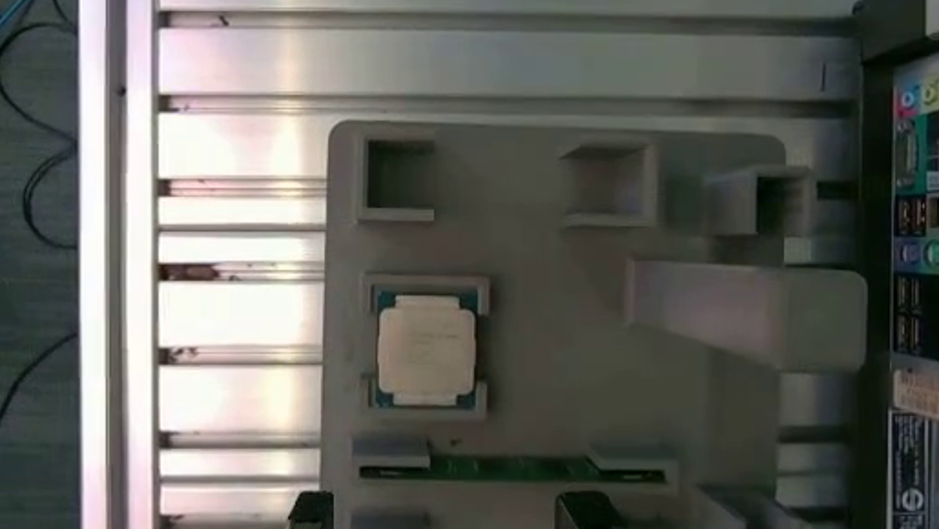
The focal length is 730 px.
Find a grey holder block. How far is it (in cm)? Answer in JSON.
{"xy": [783, 318], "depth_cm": 20.2}
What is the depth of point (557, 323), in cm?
33.9
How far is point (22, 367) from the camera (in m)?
1.152
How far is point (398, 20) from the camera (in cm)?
34.3
